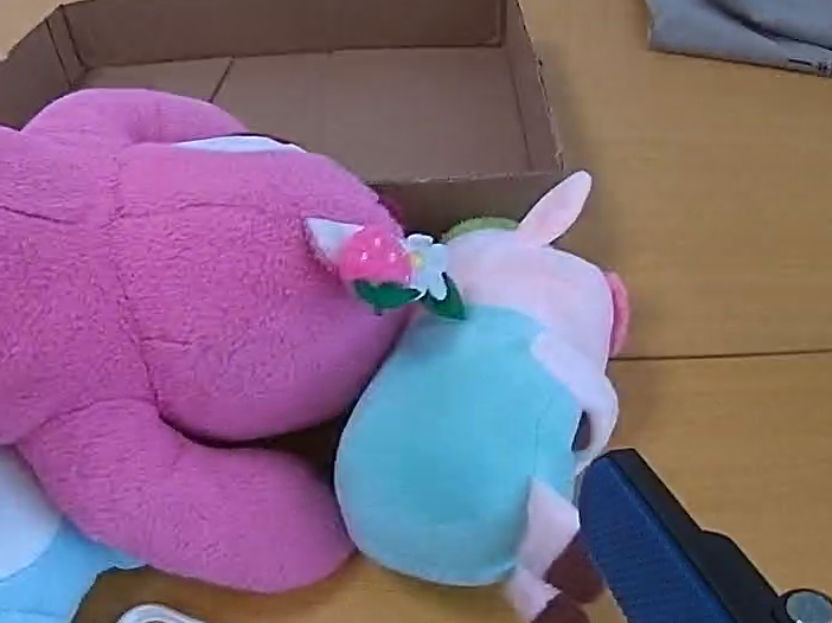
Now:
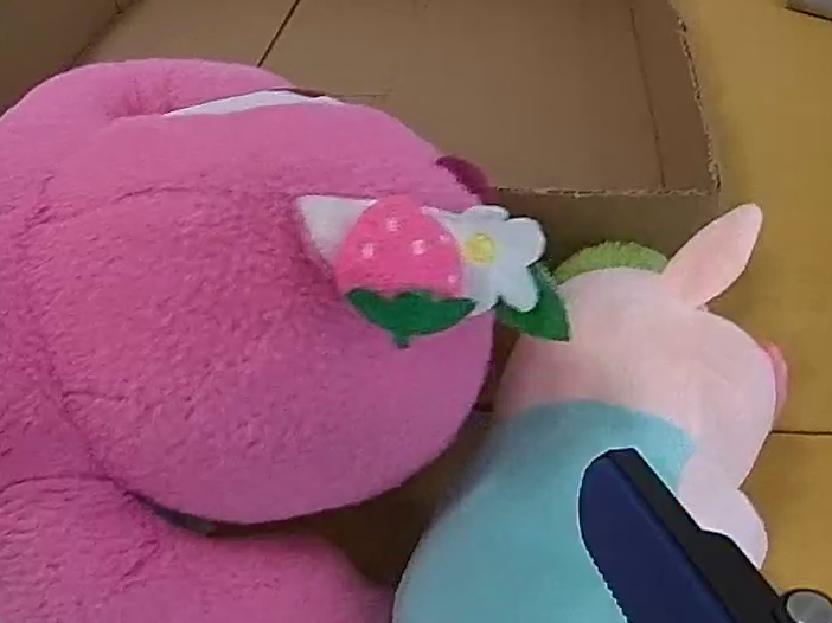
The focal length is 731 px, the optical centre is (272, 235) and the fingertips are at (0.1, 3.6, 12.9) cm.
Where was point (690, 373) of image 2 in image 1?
[537, 281]
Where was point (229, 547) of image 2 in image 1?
[230, 453]
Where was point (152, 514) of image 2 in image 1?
[176, 431]
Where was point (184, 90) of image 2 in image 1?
[171, 120]
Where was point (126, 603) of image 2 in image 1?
[170, 488]
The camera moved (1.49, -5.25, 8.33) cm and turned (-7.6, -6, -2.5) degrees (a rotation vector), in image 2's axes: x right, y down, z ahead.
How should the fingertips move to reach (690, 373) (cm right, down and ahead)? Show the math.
In image 1: (537, 281)
Lens distortion: too large to triangulate
Estimated depth ≈ 18.3 cm
Right of the camera ≈ 12.0 cm
Down from the camera ≈ 4.0 cm
From the fingertips = (right, down, depth) - fingertips = (12.0, 4.0, 18.3) - (0.1, 3.6, 12.9) = (11.9, 0.4, 5.4) cm
Between the fingers? no
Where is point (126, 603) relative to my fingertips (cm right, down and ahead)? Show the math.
In image 1: (170, 488)
Lens distortion: too large to triangulate
Estimated depth ≈ 16.5 cm
Right of the camera ≈ -3.7 cm
Down from the camera ≈ 9.3 cm
From the fingertips = (right, down, depth) - fingertips = (-3.7, 9.3, 16.5) - (0.1, 3.6, 12.9) = (-3.8, 5.7, 3.6) cm
Between the fingers? no
